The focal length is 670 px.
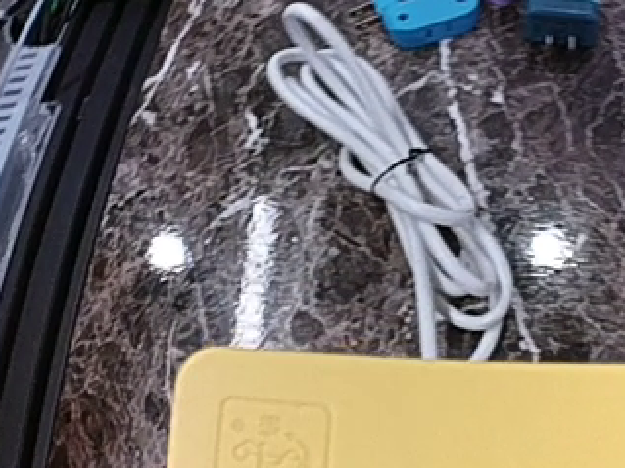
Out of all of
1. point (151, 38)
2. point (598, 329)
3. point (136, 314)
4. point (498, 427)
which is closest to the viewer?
point (498, 427)

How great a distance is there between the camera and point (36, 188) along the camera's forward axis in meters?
0.396

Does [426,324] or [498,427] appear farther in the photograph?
[426,324]

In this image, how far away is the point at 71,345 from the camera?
1.124 ft

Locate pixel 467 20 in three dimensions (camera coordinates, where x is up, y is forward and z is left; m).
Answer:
(0.123, 0.365, -0.087)

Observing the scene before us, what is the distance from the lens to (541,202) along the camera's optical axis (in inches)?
12.42

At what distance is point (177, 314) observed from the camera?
0.335m

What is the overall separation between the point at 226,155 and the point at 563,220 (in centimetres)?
18.4

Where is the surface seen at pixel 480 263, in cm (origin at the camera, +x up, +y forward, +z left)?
(-1.3, 29.2, -7.5)

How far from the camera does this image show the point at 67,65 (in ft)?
1.442

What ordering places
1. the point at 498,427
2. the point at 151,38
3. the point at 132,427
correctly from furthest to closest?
the point at 151,38 → the point at 132,427 → the point at 498,427

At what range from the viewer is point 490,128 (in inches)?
13.41

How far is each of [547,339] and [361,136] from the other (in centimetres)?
13.0

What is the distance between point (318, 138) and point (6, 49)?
271 mm

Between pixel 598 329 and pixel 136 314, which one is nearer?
pixel 598 329

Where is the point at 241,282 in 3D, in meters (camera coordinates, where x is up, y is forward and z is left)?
(-0.024, 0.334, 0.035)

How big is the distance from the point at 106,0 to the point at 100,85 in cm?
8.5

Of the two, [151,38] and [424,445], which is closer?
[424,445]

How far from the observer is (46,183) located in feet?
1.299

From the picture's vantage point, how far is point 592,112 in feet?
1.083

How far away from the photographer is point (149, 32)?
43.5cm

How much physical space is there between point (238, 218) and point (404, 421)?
288mm
